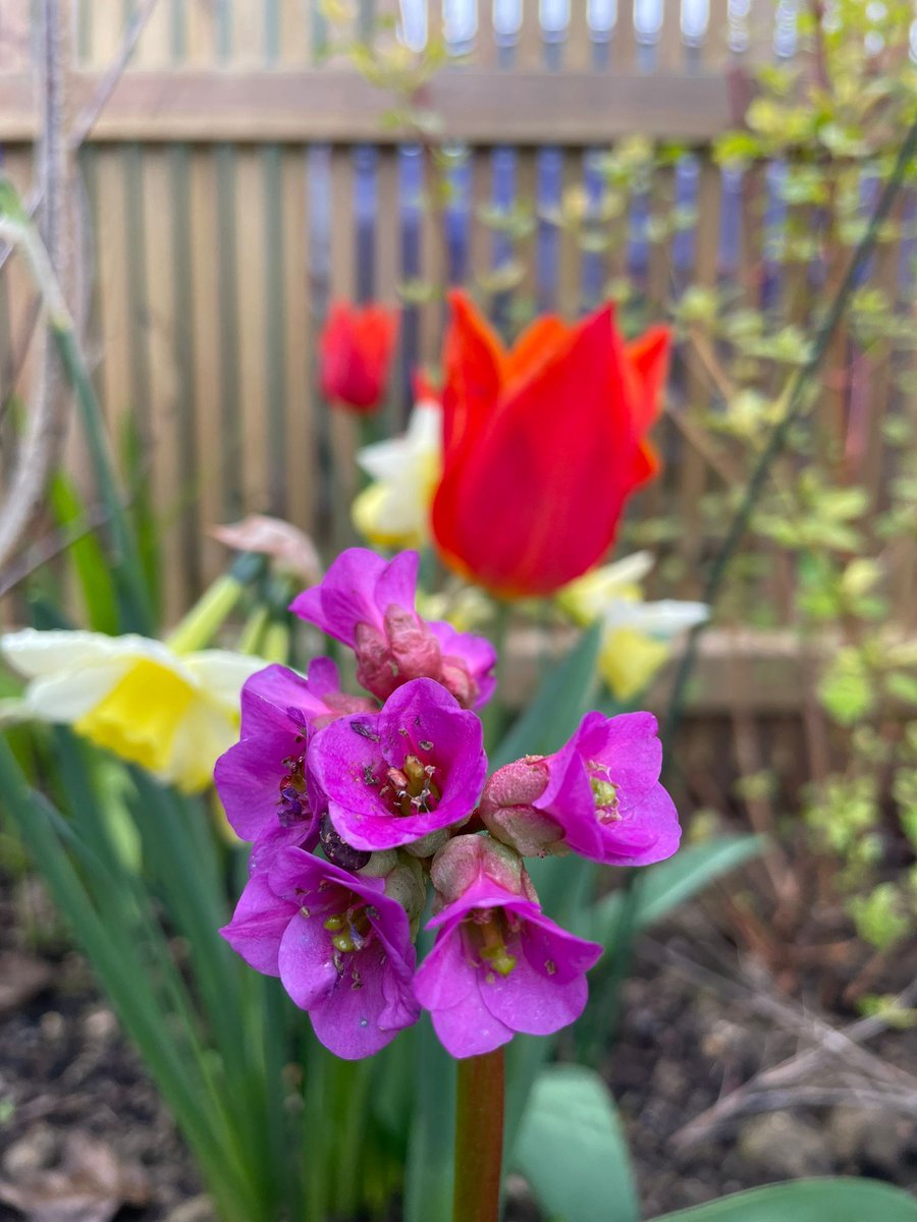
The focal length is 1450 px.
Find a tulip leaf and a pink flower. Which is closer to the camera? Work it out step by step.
Tulip leaf: at (675, 881), depth ~ 40.0 cm
Pink flower: at (497, 958), depth ~ 18.3 cm
Compare the depths: 18.3 < 40.0
Answer: pink flower
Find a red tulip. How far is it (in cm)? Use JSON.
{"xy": [540, 446], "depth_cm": 29.7}
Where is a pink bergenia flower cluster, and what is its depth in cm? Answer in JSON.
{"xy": [421, 830], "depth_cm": 17.6}
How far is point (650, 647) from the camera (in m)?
0.324
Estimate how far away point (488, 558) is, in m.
0.319
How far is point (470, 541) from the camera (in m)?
0.315
